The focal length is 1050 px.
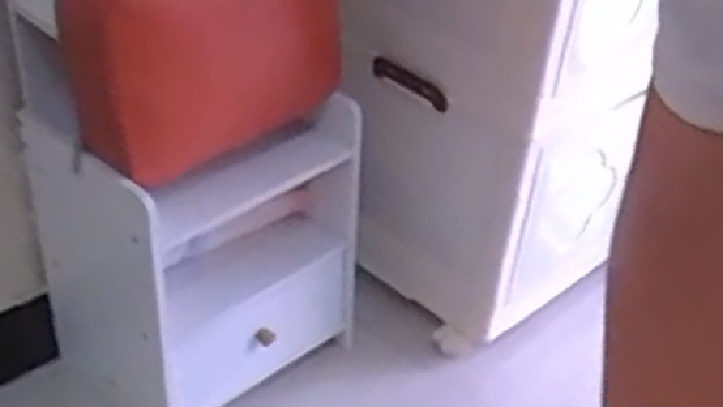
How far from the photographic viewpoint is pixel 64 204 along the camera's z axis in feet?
4.084

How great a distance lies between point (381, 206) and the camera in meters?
1.407

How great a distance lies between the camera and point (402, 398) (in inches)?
63.10

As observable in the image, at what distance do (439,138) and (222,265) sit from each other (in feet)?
1.069

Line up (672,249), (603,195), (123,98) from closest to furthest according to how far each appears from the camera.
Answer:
(672,249) → (123,98) → (603,195)

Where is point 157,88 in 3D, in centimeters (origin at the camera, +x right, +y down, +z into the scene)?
(-22.4, -12.6, 117.7)

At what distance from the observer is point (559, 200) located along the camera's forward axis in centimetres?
140.8

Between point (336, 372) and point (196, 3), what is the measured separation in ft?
2.065

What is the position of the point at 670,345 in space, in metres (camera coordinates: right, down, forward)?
(0.119, 0.054, 0.398)

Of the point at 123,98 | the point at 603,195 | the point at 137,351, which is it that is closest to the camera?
the point at 123,98

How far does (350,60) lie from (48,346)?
1.882ft

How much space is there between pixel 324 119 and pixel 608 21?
36.6cm

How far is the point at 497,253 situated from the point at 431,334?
151 millimetres

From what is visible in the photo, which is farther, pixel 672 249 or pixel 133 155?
pixel 133 155

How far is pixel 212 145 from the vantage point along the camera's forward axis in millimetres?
1320

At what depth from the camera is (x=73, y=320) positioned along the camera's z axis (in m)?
1.356

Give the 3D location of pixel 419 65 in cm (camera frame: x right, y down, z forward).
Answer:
(7.5, -17.4, 135.4)

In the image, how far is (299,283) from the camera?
137.3 cm

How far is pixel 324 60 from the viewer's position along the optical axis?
141.4cm

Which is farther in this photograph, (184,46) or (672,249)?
(184,46)

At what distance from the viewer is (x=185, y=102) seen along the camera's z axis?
1.234m

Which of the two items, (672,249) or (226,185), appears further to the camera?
(226,185)

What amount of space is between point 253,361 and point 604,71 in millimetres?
584
